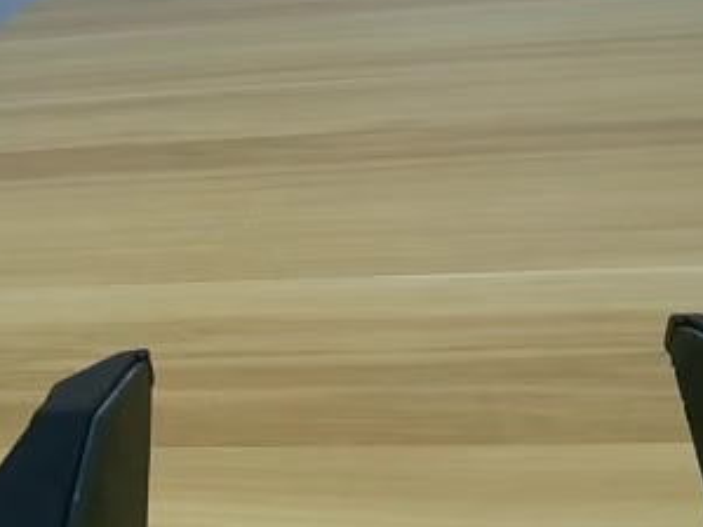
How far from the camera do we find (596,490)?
21.8 cm

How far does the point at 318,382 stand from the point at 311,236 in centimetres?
9.0

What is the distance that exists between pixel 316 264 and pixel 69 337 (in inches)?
3.41

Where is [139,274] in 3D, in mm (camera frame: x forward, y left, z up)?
(327, 76, -4)

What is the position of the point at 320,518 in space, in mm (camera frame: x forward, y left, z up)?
(215, 7, -60)

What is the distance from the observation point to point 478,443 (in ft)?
0.770

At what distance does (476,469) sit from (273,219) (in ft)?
0.515

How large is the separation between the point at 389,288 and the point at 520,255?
4.7 cm

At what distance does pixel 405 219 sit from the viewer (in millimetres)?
346

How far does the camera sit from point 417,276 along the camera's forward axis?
309 millimetres

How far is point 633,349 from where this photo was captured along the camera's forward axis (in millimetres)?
265

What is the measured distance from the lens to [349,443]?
0.782 ft

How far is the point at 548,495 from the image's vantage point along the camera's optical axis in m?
0.217

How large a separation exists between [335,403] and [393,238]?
0.095 m

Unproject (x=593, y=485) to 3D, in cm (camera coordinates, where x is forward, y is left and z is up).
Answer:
(21.8, -5.7, -5.3)

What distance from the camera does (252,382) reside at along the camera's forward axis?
265 mm

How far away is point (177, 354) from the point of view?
0.921 feet
